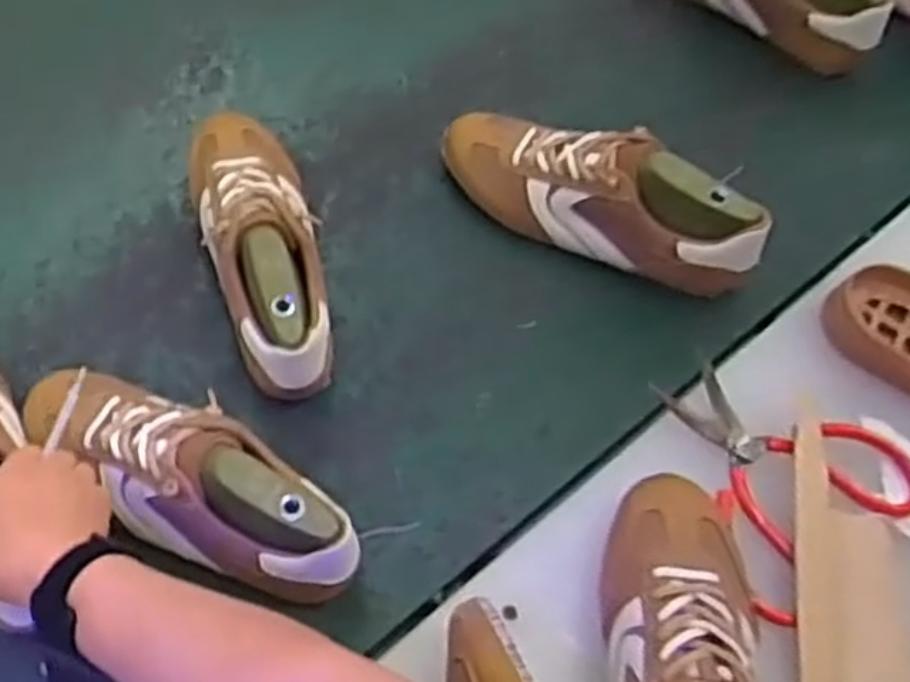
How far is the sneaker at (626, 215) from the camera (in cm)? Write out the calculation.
Edge pixels: (443, 135), (765, 249)
Actual size across the view ≈ 27.7 cm
Size in the image = √((765 - 443)² + (249 - 135)²) = 342 px
Focal length ≈ 980 px
Distance from the camera = focal length × actual size / size in the image = 980 × 27.7 / 342 = 79.4 cm
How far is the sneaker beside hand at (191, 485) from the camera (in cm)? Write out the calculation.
Edge pixels: (48, 375), (339, 593)
Actual size across the view ≈ 24.8 cm
Size in the image = √((339 - 48)² + (593 - 375)²) = 364 px
Distance from the camera = focal length × actual size / size in the image = 980 × 24.8 / 364 = 66.8 cm
